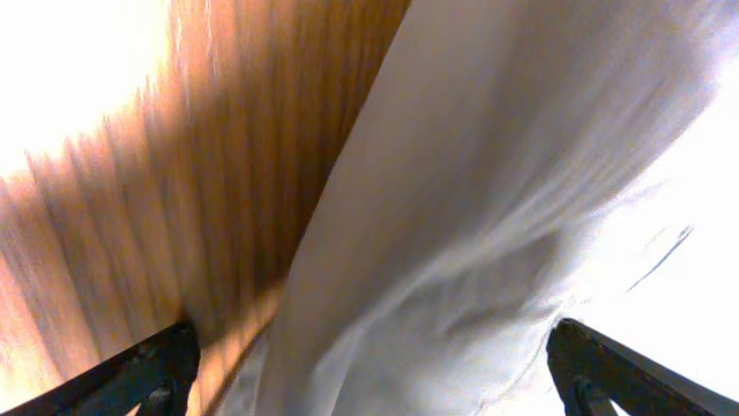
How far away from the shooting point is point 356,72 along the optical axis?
0.085 m

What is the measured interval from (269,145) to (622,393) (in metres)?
0.084

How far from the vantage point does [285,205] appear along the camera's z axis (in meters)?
0.092

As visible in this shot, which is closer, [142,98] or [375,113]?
[142,98]

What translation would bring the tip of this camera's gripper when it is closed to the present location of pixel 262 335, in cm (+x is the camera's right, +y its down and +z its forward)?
(-3.1, 0.3, 1.3)

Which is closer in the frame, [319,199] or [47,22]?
[47,22]

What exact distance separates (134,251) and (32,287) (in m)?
0.018

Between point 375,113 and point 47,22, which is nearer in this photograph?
point 47,22

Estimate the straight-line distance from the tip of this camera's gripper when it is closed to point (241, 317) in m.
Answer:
0.035

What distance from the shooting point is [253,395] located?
0.375 ft

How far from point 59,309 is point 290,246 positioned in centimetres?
4.9

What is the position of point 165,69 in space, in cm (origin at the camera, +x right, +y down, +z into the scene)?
(-3.6, -2.4, 6.5)

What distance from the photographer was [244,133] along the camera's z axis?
0.255 feet

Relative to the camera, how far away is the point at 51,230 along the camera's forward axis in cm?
6.8

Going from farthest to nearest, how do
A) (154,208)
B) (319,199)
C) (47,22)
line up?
(319,199) > (154,208) > (47,22)

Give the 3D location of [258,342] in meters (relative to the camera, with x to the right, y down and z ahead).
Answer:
(-0.033, 0.039, 0.109)

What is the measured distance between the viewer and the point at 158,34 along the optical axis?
0.062 meters

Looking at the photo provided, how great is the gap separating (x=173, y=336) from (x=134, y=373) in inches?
0.52

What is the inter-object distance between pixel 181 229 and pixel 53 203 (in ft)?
0.072

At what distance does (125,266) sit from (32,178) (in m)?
0.024

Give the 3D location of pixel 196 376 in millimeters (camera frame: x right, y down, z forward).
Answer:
(-48, 46, 102)

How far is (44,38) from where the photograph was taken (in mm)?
55

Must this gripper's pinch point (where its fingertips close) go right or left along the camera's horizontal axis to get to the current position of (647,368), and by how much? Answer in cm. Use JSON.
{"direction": "right", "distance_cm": 5.1}

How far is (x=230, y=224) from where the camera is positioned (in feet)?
0.283

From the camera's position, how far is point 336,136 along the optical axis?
9.0 cm

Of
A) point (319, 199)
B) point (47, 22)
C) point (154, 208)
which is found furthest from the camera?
point (319, 199)
